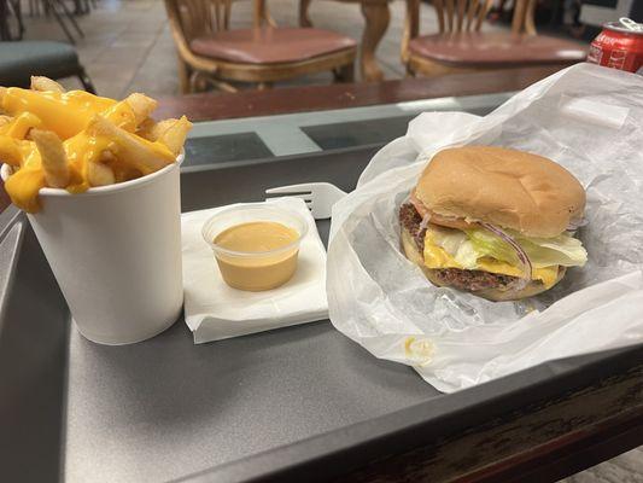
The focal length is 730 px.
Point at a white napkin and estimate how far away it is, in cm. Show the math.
Location: (240, 304)
Edge pixels: (183, 287), (325, 283)
Span in the image = √((325 - 183)² + (287 - 283)²) = 142 px
Actual span ≈ 7.9 cm
Distance = focal length × actual span / span in the image = 730 × 7.9 / 142 = 40.6 cm
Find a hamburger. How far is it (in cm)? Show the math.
Location: (494, 221)
Edge pixels: (399, 214), (578, 226)
Span in the image = √((578 - 399)² + (226 - 214)²) = 179 px
Actual span ≈ 10.8 cm
Distance = focal length × actual span / span in the image = 730 × 10.8 / 179 = 44.0 cm
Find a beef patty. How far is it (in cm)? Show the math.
Location: (450, 273)
Edge pixels: (399, 217), (497, 287)
Span in the image = √((497 - 399)² + (287 - 217)²) = 120 px
Actual span ≈ 7.2 cm
Distance = focal length × actual span / span in the image = 730 × 7.2 / 120 = 43.8 cm
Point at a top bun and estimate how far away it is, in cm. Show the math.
Location: (502, 190)
Edge pixels: (421, 175), (584, 204)
Span in the image = √((584 - 421)² + (204 - 175)²) = 166 px
Actual span ≈ 10.0 cm
Distance = focal length × actual span / span in the image = 730 × 10.0 / 166 = 44.0 cm
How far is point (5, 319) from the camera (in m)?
0.351
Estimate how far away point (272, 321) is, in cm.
39.0
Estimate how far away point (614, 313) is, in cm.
34.6
